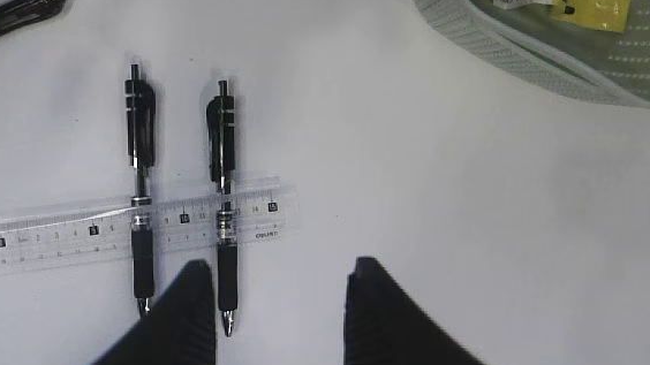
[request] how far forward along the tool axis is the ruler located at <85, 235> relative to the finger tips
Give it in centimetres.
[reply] 17.6
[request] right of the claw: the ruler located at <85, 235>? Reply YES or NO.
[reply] NO
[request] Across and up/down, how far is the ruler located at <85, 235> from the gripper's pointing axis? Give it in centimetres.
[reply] 10.5 left, then 10.0 down
